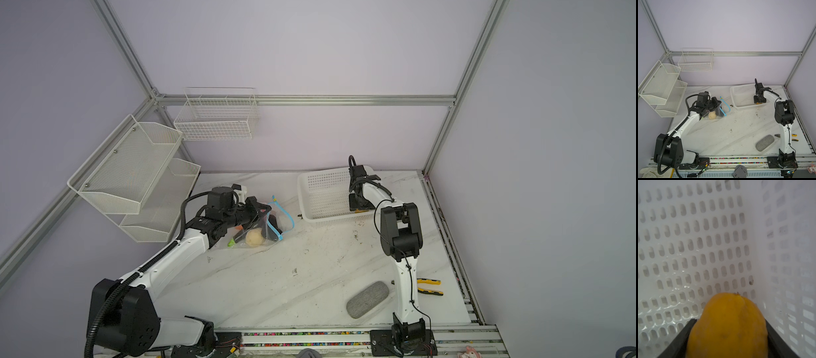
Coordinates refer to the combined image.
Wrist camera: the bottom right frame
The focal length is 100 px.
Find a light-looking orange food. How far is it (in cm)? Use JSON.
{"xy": [729, 326], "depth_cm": 6.3}
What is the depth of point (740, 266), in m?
0.112
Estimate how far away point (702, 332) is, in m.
0.064
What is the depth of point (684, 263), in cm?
10.5
